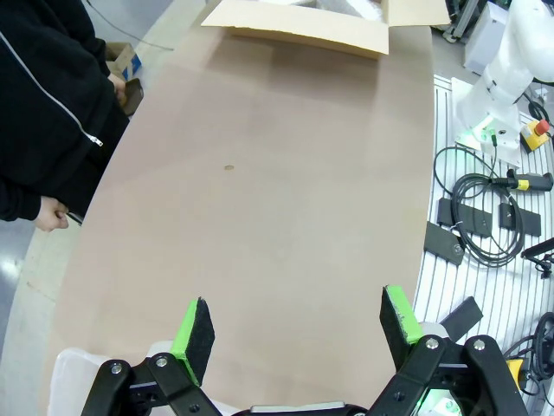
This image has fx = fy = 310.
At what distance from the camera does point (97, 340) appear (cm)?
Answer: approx. 45cm
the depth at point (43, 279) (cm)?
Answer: approx. 130cm
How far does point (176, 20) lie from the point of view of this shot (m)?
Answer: approx. 1.94m
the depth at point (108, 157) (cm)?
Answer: approx. 70cm
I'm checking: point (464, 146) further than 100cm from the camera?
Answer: no
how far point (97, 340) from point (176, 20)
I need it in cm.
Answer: approx. 226cm
